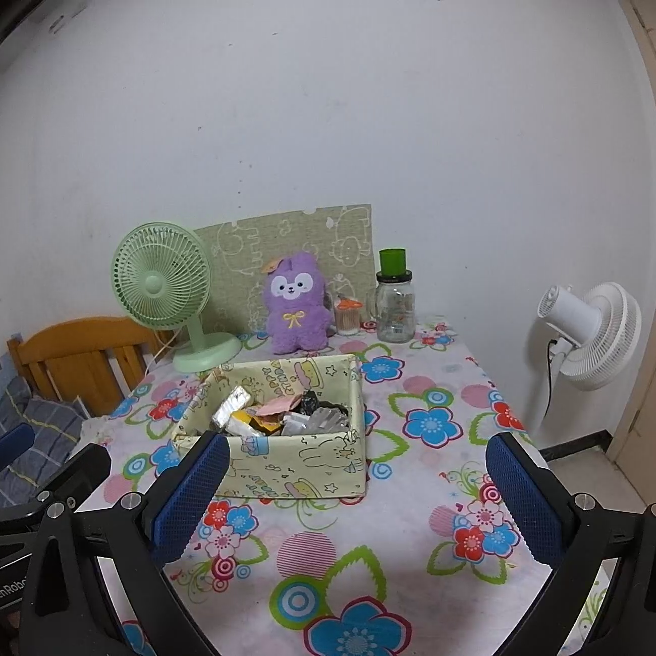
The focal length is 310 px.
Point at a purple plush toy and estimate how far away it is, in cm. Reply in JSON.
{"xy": [298, 320], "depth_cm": 61.6}
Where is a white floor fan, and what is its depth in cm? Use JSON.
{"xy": [599, 326], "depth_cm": 57.6}
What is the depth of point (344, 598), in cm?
20.3
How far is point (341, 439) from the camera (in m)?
0.264
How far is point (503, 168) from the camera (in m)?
0.611
